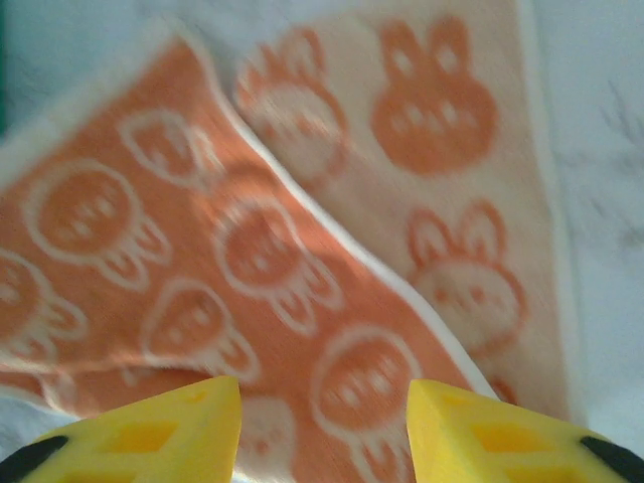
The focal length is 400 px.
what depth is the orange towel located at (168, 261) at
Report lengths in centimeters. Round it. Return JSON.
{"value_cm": 21}
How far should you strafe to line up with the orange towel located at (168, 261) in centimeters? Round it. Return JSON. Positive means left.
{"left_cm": 8}
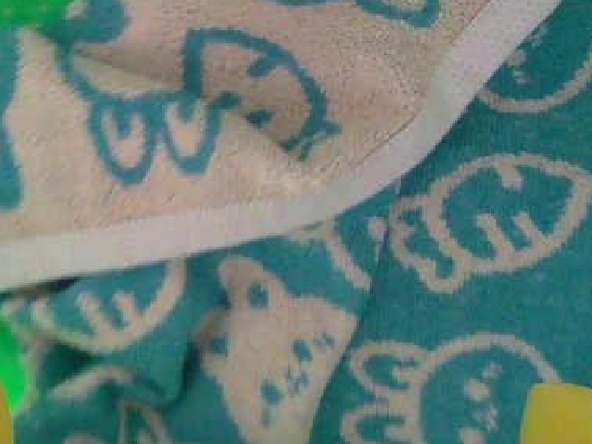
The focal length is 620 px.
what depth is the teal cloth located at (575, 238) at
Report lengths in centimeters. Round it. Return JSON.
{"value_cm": 18}
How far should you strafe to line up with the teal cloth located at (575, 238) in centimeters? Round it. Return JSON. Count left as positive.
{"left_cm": -9}
